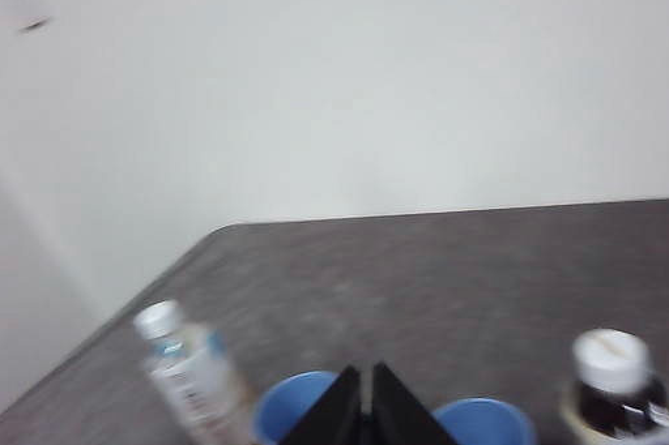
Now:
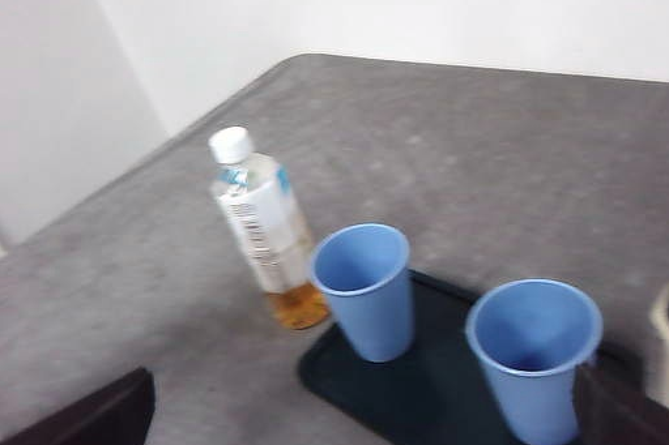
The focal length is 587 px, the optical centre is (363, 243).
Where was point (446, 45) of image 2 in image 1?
[358, 199]
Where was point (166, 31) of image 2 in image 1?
[93, 222]
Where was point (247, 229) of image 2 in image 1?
[187, 398]
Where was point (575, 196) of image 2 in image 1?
[495, 316]
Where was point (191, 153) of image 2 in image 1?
[125, 334]
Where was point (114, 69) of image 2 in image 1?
[42, 264]
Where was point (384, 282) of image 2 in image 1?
hidden
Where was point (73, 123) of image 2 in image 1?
[1, 323]
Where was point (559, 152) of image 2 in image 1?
[473, 278]
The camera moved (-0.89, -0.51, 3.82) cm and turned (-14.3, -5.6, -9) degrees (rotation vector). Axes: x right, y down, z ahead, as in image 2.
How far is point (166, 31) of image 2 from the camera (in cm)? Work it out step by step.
Same point in image 1: (93, 222)
Lens distortion: small
With the camera's turn undone = (93, 222) rotated by (14.3, 5.6, 9) degrees = (167, 36)
Disparity in y = 36 − 31 = 5 px, too small to triangulate
Depth ≈ 125.0 cm
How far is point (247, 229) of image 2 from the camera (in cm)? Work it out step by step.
Same point in image 1: (187, 398)
Lens distortion: small
With the camera's turn undone = (187, 398) rotated by (14.3, 5.6, 9) degrees = (242, 223)
Disparity in y = 223 − 229 = -6 px, too small to triangulate
Depth ≈ 50.3 cm
